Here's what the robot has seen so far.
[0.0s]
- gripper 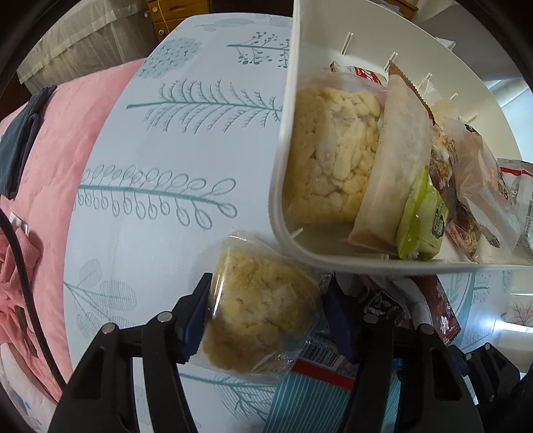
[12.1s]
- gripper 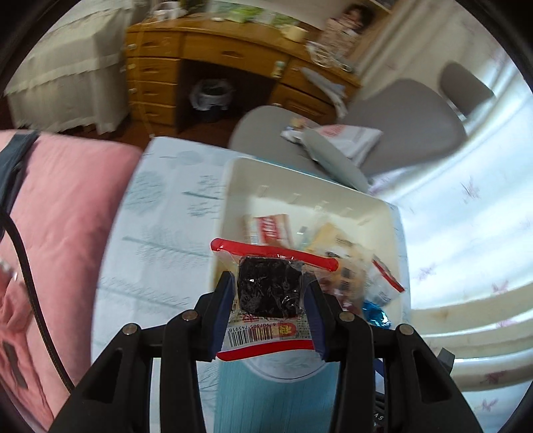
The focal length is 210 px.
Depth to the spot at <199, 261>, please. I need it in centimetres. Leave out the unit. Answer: 29.6
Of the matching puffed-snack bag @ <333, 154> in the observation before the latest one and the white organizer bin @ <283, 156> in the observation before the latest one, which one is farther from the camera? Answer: matching puffed-snack bag
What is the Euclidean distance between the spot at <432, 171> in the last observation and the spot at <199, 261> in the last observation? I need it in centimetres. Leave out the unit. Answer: 57.5
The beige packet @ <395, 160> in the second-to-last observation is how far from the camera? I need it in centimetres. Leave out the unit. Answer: 9.1
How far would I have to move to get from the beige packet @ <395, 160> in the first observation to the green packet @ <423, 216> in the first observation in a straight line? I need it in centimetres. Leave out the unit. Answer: 3.4
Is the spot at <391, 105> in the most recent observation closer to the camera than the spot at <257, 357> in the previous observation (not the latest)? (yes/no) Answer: No
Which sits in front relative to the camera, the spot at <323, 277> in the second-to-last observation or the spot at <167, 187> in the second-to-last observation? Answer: spot at <323, 277> in the second-to-last observation
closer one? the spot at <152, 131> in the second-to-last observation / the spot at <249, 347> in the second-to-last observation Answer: spot at <249, 347> in the second-to-last observation
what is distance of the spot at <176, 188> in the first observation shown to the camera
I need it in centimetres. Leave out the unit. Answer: 13.4
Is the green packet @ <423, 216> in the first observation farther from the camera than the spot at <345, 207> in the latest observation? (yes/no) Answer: No
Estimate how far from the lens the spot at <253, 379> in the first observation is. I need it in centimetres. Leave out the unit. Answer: 9.8
